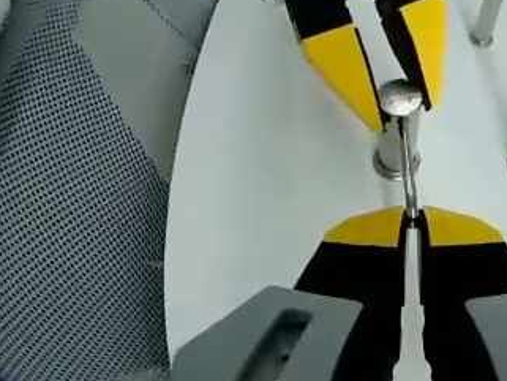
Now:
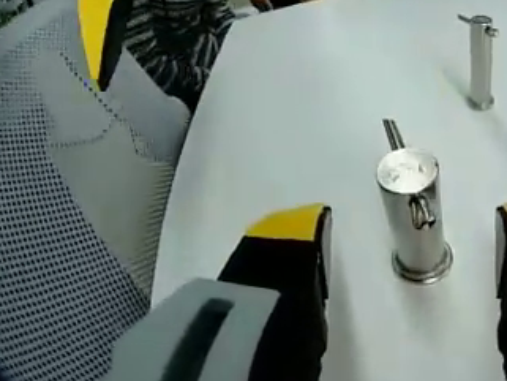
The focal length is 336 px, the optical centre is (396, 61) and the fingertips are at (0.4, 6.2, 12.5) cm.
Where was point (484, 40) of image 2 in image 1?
out of view
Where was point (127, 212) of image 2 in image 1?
[151, 97]
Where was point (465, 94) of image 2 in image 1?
[469, 27]
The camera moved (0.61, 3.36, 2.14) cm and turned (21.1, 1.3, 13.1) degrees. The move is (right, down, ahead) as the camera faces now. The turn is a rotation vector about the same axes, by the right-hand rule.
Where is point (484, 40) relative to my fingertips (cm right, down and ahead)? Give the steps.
Same point in image 1: out of view, so can't triangulate
Estimated depth: about 19.8 cm
Right of the camera = (x - centre x) * depth / focal length = (484 - 396) * 19.8 / 336 = 5.2 cm
Down from the camera = (y - centre y) * depth / focal length = (40 - 61) * 19.8 / 336 = -1.2 cm
Offset = (right, down, depth) - fingertips = (5.2, -1.2, 19.8) - (0.4, 6.2, 12.5) = (4.8, -7.4, 7.3) cm
Would the fingertips close on that exact spot? no
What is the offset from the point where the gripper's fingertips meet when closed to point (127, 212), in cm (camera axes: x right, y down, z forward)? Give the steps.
Same point in image 1: (151, 97)
Lens distortion: too large to triangulate
Estimated depth: about 14.7 cm
Right of the camera: about -17.5 cm
Down from the camera: about 9.8 cm
Offset = (right, down, depth) - fingertips = (-17.5, 9.8, 14.7) - (0.4, 6.2, 12.5) = (-17.9, 3.6, 2.2) cm
Would the fingertips close on that exact spot? no
